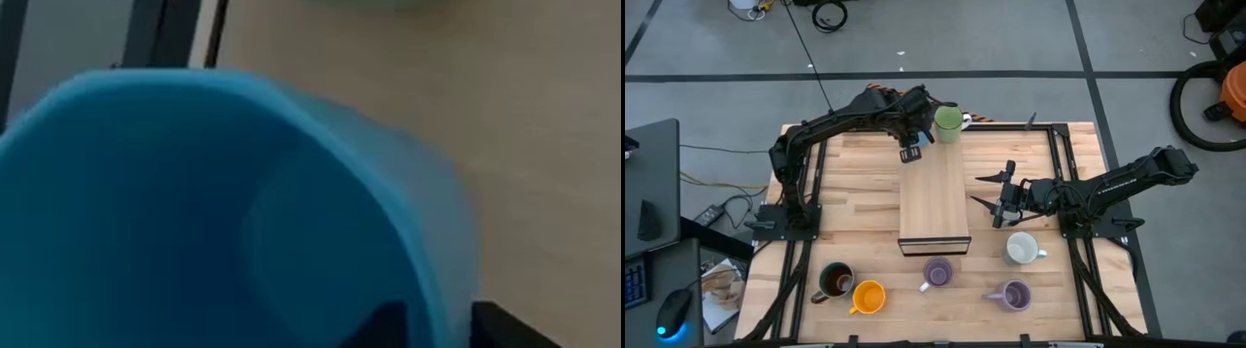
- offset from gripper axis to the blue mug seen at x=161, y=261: 2.5 inches to the left and 0.0 inches up
